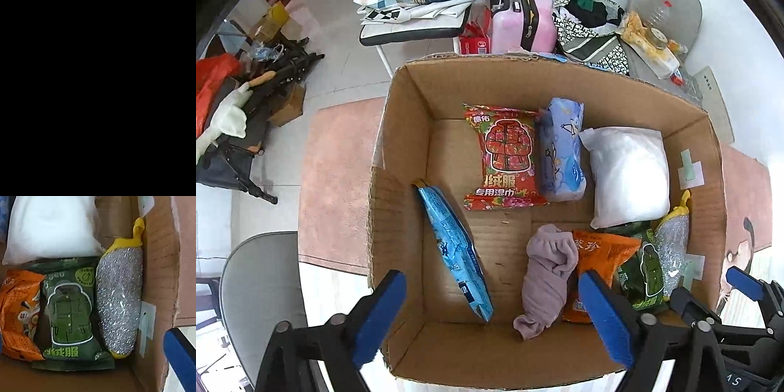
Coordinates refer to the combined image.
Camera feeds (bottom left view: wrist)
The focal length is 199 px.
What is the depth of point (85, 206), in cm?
18.0
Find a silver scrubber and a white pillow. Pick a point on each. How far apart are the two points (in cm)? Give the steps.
Silver scrubber: pixel (118, 298), depth ≈ 19.0 cm
White pillow: pixel (54, 215), depth ≈ 18.0 cm
Gap across the image ≈ 10.0 cm
Depth gap = 19.0 - 18.0 = 1.0 cm
Distance = sqrt(gap across the image^2 + depth gap^2) = sqrt(10.0^2 + 1.0^2) = 10.0 cm
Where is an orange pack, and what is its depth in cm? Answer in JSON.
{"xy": [18, 315], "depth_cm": 19.6}
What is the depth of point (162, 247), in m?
0.149
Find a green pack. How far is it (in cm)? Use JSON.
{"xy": [71, 311], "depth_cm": 18.6}
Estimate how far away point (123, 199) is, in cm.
23.5
